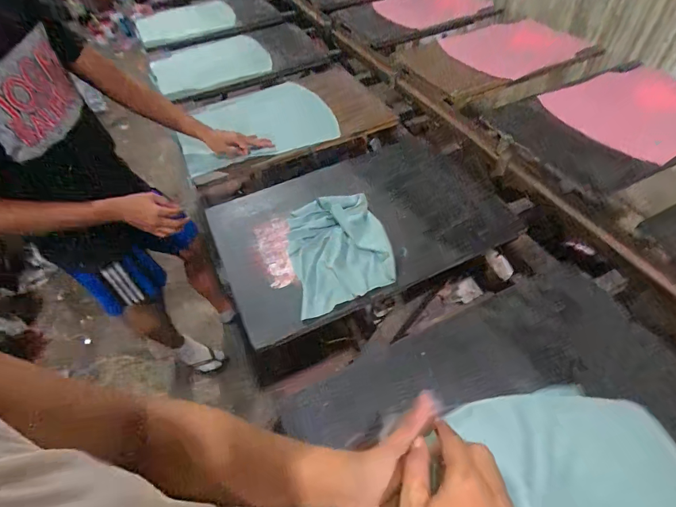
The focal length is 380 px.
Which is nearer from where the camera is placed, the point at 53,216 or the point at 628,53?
the point at 53,216

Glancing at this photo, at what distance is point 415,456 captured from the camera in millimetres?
329

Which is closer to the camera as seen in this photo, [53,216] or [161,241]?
[53,216]

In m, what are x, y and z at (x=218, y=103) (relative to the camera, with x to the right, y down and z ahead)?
(-0.402, -0.503, 1.282)

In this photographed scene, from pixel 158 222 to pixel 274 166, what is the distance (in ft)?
1.131

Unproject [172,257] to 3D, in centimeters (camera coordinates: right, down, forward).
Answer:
(-87.5, 2.3, 201.6)

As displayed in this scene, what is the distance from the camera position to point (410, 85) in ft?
4.190

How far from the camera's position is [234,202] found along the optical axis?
3.040 ft

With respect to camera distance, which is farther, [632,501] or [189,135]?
[189,135]

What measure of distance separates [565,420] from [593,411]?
43 millimetres

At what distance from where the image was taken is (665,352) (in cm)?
57.4

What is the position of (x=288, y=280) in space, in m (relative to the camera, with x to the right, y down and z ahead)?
(-0.097, 0.053, 0.747)

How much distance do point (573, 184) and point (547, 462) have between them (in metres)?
0.705

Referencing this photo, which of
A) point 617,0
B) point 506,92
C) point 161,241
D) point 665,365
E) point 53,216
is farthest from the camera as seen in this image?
point 617,0

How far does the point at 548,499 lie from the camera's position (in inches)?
15.57

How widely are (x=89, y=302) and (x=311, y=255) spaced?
5.769 ft

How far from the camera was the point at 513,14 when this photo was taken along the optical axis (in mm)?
2176

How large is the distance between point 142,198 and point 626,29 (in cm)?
211.0

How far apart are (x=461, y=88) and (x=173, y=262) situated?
1595 millimetres

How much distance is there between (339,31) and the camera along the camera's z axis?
1546mm

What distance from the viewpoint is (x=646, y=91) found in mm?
1125

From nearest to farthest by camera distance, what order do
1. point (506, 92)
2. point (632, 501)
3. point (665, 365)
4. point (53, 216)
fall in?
point (632, 501)
point (665, 365)
point (53, 216)
point (506, 92)

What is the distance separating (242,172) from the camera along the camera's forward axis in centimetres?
104.8
